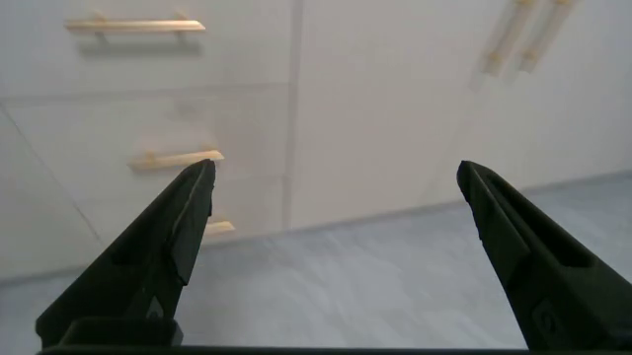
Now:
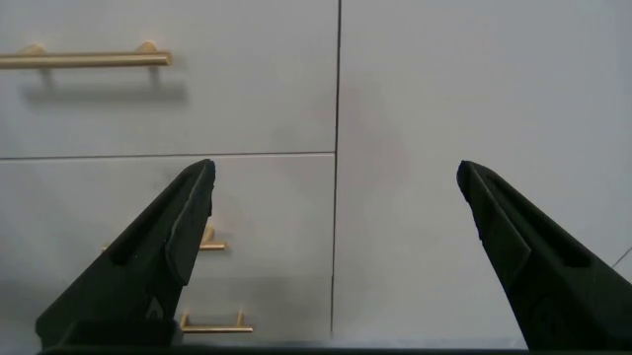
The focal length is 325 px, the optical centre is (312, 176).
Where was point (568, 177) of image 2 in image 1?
[412, 100]
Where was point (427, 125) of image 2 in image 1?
[340, 72]
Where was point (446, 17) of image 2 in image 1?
[347, 15]
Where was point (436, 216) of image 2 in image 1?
[347, 129]
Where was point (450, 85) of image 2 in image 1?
[350, 49]
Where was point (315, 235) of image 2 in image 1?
[277, 148]
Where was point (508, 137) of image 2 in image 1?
[380, 77]
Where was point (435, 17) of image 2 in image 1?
[342, 15]
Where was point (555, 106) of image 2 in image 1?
[401, 60]
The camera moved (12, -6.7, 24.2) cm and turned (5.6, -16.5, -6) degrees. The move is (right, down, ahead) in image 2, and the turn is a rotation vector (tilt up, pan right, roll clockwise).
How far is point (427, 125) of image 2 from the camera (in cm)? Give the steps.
Same point in image 1: (340, 72)
Lens distortion: small
Corrected for the turn = (340, 72) rotated by (-5.6, 16.5, 6) degrees = (447, 109)
Shift in x = 447 - 427 = 20 px
Pixels from centre = 447 - 312 = 135 px
Depth = (focal length * move right - pixels from centre * move ahead) / shift = (325 * 12 - 135 * 24.2) / 20 = (3900 - 3267) / 20 = 633 / 20 = 31.6 cm
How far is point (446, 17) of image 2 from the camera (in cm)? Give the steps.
Same point in image 1: (347, 15)
Lens distortion: small
Corrected for the turn = (347, 15) rotated by (-5.6, 16.5, 6) degrees = (460, 51)
Shift in y = 51 - 17 = 34 px
Pixels from centre = 51 - 176 = -125 px
Depth = (focal length * move down - pixels from centre * move ahead) / shift = (325 * (-6.7) - (-125) * 24.2) / 34 = (-2177.5 - (-3025)) / 34 = 847.5 / 34 = 24.9 cm
